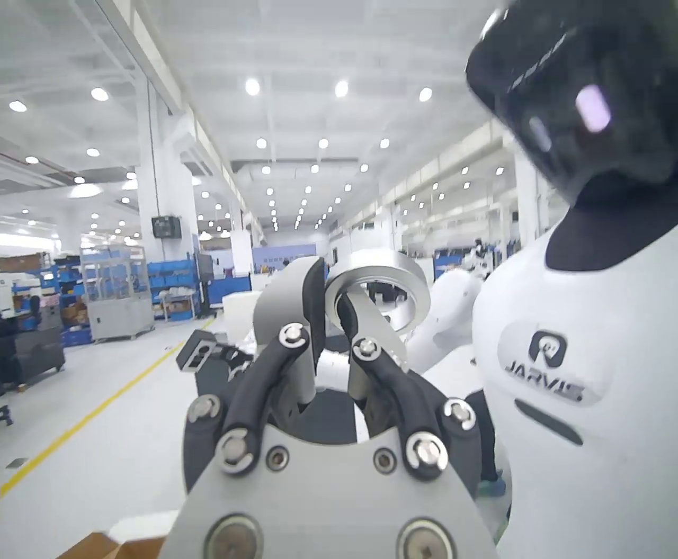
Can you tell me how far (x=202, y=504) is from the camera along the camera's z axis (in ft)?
0.17

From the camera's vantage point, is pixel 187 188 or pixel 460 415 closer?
pixel 460 415

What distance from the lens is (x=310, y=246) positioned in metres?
7.78

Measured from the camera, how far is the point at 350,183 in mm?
8352

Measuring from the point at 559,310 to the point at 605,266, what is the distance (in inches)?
2.15

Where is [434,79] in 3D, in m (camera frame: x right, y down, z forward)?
(2.165, -4.286, 5.074)

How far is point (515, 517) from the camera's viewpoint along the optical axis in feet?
1.01

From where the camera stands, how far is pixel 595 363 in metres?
0.18

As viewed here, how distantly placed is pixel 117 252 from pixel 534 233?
9.77 m

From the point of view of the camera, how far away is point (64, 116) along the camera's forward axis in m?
5.12

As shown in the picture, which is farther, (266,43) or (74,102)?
(74,102)

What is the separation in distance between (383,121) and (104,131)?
6.87 metres

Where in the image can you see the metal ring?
[377,289]

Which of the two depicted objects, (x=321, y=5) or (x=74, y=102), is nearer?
(x=321, y=5)

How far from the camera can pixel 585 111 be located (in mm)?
197

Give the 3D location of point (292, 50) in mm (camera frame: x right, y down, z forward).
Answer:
(-704, -4253, 4400)

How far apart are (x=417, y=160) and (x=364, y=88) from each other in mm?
3011

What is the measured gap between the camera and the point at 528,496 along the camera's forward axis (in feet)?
0.92
